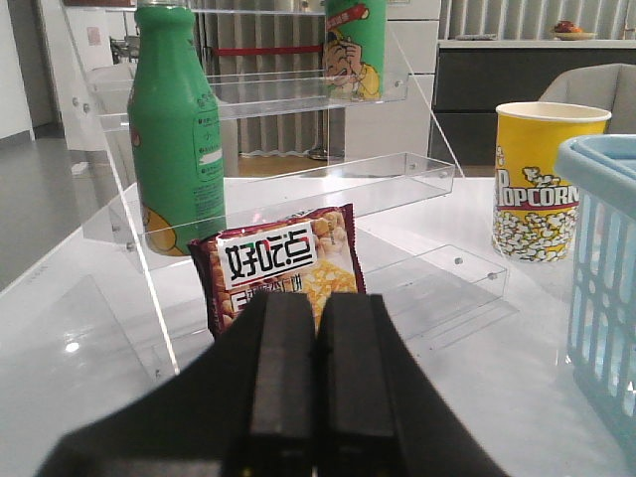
closer: the spot at pixel (x=39, y=462) or the spot at pixel (x=67, y=23): The spot at pixel (x=39, y=462).
camera-to-yellow popcorn cup distance: 21.5 in.
basket in frame: Yes.
maroon-edged cracker packet (x, y): (x=284, y=269)
distance from the green bottle near (x=176, y=129) to the spot at pixel (x=425, y=442): 12.3 in.
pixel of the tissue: Not in frame.
